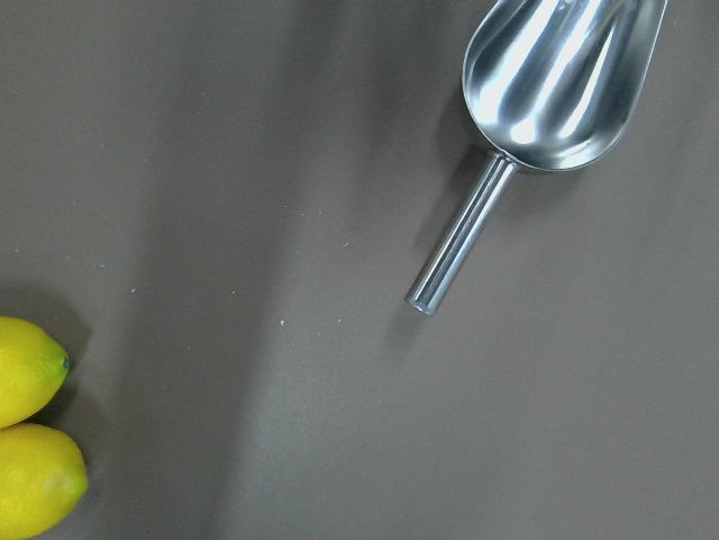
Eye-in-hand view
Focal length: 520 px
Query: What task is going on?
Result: Unclear; no action is visible.
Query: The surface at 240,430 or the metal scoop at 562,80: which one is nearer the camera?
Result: The metal scoop at 562,80.
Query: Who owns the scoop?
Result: Can't tell from the photo.
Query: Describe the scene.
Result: A shiny metal scoop lies on a plain grey-brown surface at the upper right, with its handle pointing down and to the left. Two yellow lemons are partly visible at the lower left edge. Small pale specks dot the surface, and the rest of it is empty.
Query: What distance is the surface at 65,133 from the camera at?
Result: 321 millimeters.
